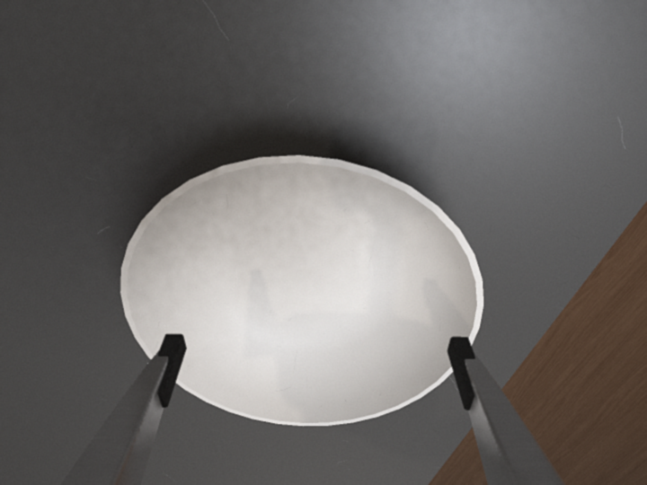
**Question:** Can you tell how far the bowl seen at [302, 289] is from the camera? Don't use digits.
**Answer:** twenty-five centimetres

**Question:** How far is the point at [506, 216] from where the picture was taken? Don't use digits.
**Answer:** twenty-three centimetres

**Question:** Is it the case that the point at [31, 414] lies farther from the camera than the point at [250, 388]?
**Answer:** yes

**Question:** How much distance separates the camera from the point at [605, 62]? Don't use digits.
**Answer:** eighteen centimetres

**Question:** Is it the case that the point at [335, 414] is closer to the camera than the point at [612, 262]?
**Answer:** yes

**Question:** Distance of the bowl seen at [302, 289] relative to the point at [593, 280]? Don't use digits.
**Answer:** one hundred twenty-five centimetres

